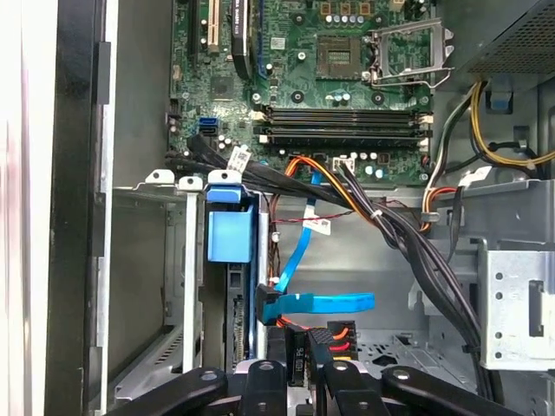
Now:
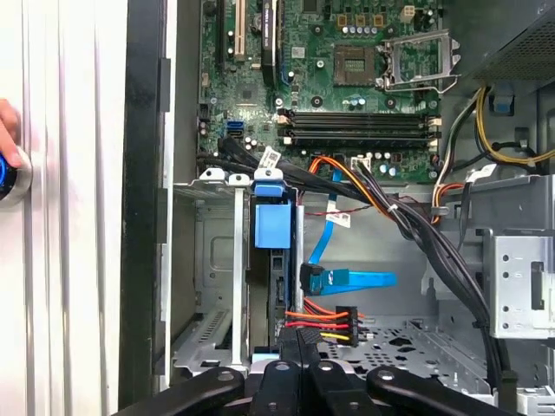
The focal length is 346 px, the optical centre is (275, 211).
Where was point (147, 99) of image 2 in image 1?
[81, 89]
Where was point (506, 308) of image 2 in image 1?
[499, 335]
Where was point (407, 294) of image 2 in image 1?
[395, 306]
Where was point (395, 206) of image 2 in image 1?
[380, 212]
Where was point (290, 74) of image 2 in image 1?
[268, 66]
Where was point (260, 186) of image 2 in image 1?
[215, 191]
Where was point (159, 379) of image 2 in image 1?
[93, 413]
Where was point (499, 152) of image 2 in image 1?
[495, 153]
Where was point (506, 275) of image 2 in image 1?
[499, 295]
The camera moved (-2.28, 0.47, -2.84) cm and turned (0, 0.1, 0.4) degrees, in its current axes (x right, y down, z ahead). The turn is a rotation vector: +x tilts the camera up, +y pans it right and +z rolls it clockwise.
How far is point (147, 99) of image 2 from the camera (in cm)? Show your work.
In image 1: (81, 89)
Lens distortion: small
With the camera's turn undone = (81, 89) rotated by (0, -0.1, -0.4) degrees = (79, 90)
Shift in x = 79 − 147 = -68 px
Pixels from centre = 79 − 275 = -196 px
Depth = (focal length × move right − pixels from centre × move ahead) / shift = (346 × (-2.28) − (-196) × (-2.84)) / (-68) = (-788.88 − 556.64) / (-68) = -1345.52 / (-68) = 19.8 cm
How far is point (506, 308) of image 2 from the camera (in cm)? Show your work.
In image 1: (499, 335)
Lens distortion: small
With the camera's turn undone = (499, 335) rotated by (0, -0.1, -0.4) degrees = (499, 333)
Shift in y = 333 − 308 = 25 px
Pixels from centre = 333 − 211 = 122 px
Depth = (focal length × move down − pixels from centre × move ahead) / shift = (346 × 0.47 − 122 × (-2.84)) / 25 = (162.62 − (-346.48)) / 25 = 509.1 / 25 = 20.4 cm
